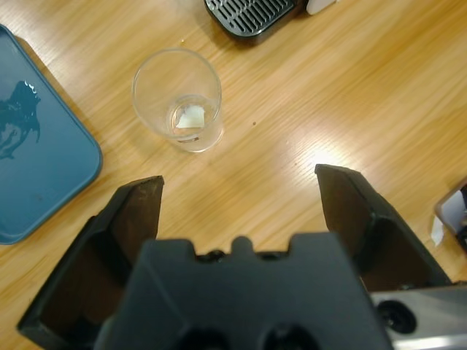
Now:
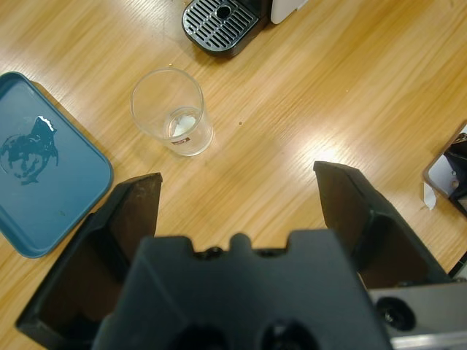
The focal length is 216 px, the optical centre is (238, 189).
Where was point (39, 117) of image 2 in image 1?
[21, 81]
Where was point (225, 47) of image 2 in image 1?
[250, 32]
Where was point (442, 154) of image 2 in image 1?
[459, 190]
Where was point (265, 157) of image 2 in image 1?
[276, 165]
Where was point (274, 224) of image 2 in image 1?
[275, 239]
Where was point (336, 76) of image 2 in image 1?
[367, 86]
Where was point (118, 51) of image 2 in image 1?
[122, 15]
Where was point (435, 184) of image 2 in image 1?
[445, 219]
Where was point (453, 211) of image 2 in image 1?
[456, 249]
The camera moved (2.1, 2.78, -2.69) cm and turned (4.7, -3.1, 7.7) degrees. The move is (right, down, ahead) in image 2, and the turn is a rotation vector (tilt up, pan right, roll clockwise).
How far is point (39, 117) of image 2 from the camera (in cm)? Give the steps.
Same point in image 1: (21, 81)
Lens distortion: too large to triangulate
Estimated depth ≈ 29.5 cm
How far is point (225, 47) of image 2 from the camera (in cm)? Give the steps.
Same point in image 1: (250, 32)
Lens distortion: small
With the camera's turn undone = (250, 32) rotated by (-4.7, 3.1, -7.7) degrees = (242, 56)
Disparity in x = 242 − 225 = 17 px
Pixels from centre = 242 − 238 = 4 px
Depth = (focal length × move right − pixels from centre × move ahead) ÷ disparity = (216 × 2.1 − 4 × (-2.69)) ÷ 17 = (453.6 − (-10.76)) ÷ 17 = 464.36 ÷ 17 = 27.3 cm
